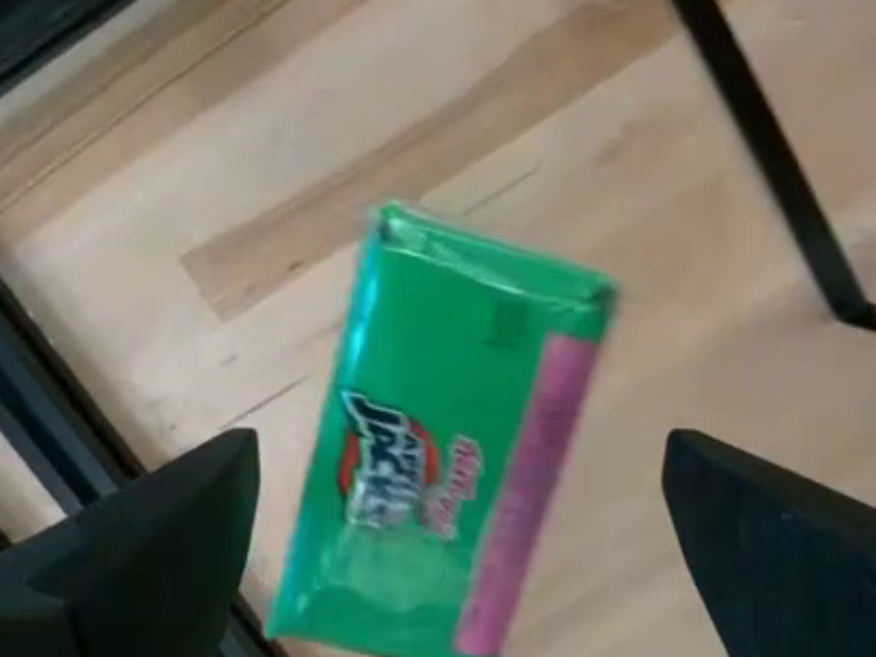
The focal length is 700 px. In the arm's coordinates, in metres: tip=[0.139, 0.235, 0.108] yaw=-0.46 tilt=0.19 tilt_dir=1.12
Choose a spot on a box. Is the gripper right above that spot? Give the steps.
Box: at (442, 457)
Spot straight below the gripper: (471, 463)
Offset right in the image ≈ -0.005 m
Offset up in the image ≈ 0.003 m
Image right, in the arm's axes = (cos(yaw), sin(yaw)) = (cos(-0.46), sin(-0.46)) = (0.896, -0.444)
Image up, in the arm's axes = (-sin(yaw), cos(yaw)) = (0.444, 0.896)
Move = offset right · image right + offset up · image up = -0.005 · (0.896, -0.444) + 0.003 · (0.444, 0.896) = (-0.003, 0.005) m
New position = tip + move = (0.139, 0.235) + (-0.003, 0.005) = (0.136, 0.240) m
Distance to move = √((-0.003)² + 0.005²) = 0.006 m
Lined up (within 0.02 m)? 0.006 < 0.02, so yes
